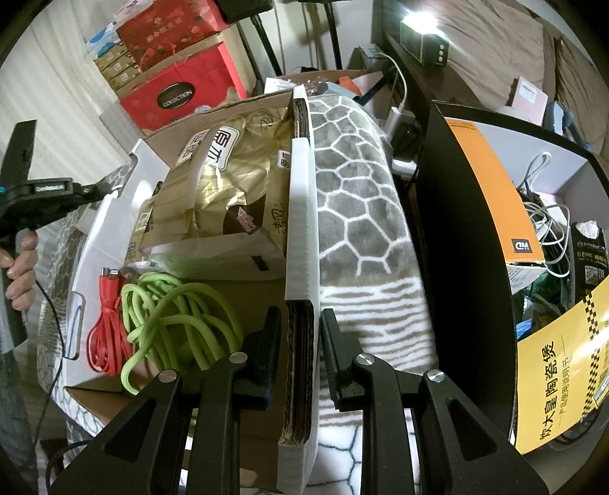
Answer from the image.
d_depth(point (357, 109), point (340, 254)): 7 cm
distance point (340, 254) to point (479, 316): 10 cm
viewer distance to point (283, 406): 12 cm
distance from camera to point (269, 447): 11 cm
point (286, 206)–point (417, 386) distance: 11 cm
